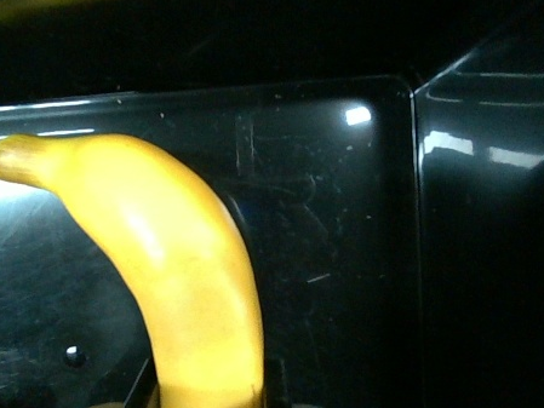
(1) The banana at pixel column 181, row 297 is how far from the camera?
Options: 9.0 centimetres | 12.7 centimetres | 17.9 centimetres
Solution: 12.7 centimetres
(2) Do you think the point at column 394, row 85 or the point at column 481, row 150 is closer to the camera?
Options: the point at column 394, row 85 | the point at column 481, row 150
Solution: the point at column 481, row 150
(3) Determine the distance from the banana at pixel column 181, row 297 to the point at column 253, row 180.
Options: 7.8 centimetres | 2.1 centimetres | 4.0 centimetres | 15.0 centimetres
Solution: 7.8 centimetres
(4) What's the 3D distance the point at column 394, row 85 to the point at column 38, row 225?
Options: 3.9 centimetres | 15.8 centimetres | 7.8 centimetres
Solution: 15.8 centimetres
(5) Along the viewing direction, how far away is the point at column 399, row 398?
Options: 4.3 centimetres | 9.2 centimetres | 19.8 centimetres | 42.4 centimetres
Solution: 19.8 centimetres
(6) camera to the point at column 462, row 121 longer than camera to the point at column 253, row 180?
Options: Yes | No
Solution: No
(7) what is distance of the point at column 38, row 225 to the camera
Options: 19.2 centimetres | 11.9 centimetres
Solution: 19.2 centimetres
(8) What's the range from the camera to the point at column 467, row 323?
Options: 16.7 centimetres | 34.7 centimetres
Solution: 16.7 centimetres
